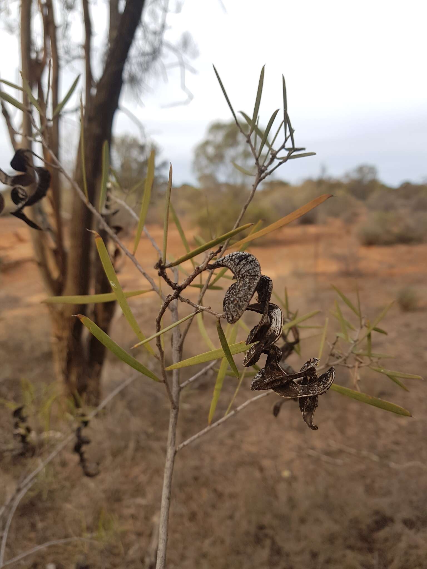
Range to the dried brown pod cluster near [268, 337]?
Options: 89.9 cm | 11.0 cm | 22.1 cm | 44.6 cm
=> 22.1 cm
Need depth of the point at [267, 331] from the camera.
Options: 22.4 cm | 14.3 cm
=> 22.4 cm
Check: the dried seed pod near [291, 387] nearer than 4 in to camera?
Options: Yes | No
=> No
